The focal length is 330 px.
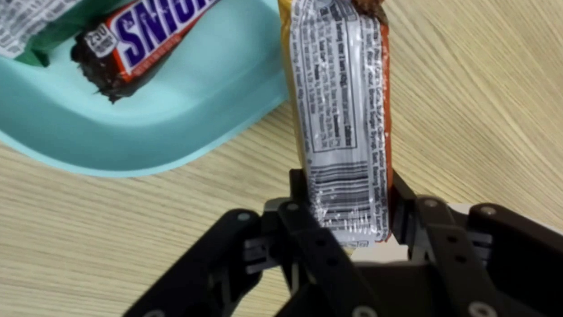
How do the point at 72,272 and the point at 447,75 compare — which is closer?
the point at 72,272

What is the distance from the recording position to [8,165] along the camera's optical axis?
0.546 ft

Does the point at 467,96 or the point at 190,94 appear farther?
the point at 467,96

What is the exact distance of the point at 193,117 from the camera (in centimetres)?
18.0

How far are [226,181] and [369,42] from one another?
127mm

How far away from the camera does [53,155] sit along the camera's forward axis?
144 mm

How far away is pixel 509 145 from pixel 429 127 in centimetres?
10.0

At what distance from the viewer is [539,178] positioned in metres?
0.331

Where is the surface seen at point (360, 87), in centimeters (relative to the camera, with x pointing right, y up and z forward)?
(3.1, 2.8, 12.8)

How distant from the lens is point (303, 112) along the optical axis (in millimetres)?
135

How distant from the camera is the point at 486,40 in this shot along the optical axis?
23.4 centimetres

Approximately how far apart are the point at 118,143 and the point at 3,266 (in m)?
0.102

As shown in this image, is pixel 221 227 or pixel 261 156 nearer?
pixel 221 227

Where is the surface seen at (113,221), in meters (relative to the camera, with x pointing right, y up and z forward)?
(-0.100, -0.037, 0.197)

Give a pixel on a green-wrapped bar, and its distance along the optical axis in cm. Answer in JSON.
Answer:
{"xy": [45, 22], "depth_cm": 12.4}

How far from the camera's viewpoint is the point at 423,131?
0.251 metres

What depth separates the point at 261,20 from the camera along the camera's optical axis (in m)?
0.176

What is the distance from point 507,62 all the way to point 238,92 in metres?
0.211
